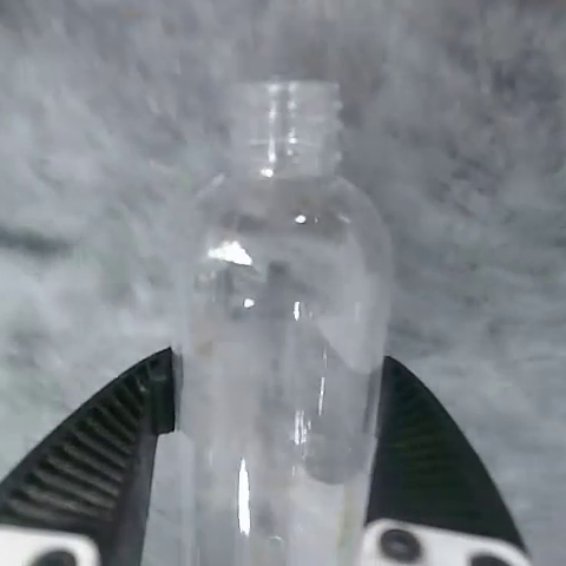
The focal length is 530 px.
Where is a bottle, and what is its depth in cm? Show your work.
Position in the image: (287, 270)
Edges: (183, 319), (386, 331)
Apparent size = √((386 - 183)² + (331 - 319)²) = 203 px
Actual size ≈ 4.9 cm
Distance from the camera = focal length × actual size / apparent size = 530 × 4.9 / 203 = 12.8 cm
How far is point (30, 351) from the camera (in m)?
0.139
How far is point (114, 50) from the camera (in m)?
0.110
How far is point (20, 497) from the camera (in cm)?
8.4
